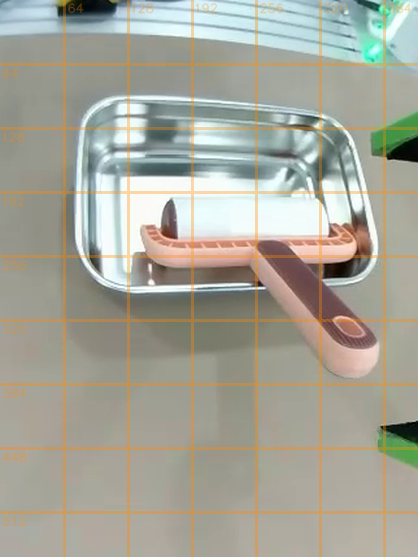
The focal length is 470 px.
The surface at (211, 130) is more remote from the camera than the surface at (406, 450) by 20.6 cm.
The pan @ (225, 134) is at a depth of 32.5 cm.
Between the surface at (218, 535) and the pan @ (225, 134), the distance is 27.0 cm.
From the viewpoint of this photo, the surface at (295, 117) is 31.2 cm away.
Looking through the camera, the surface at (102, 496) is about 26.1 cm away.
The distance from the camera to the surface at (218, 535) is 26.7 cm.
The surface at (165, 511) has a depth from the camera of 26.6 cm.
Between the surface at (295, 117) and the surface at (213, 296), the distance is 13.6 cm.
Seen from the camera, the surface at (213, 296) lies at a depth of 31.4 cm.
